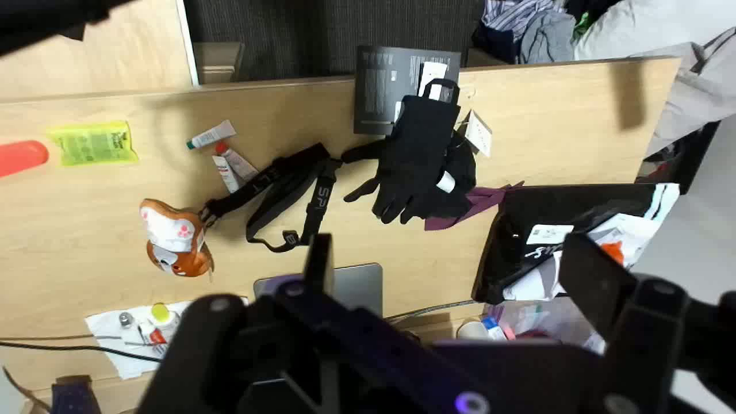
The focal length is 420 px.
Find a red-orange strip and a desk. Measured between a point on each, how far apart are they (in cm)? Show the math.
Red-orange strip: at (22, 158), depth ~ 57.5 cm
Desk: at (552, 144), depth ~ 75.4 cm
Offset across the image ~ 80.1 cm
Depth offset = 75.4 - 57.5 = 17.9 cm
Straight-line distance = sqrt(offset across the image**2 + depth offset**2) = sqrt(80.1**2 + 17.9**2) = 82.1 cm
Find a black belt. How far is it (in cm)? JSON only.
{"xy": [285, 193], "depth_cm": 67.6}
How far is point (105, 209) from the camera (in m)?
0.645
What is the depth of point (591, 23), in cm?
103.0
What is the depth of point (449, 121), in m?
0.625
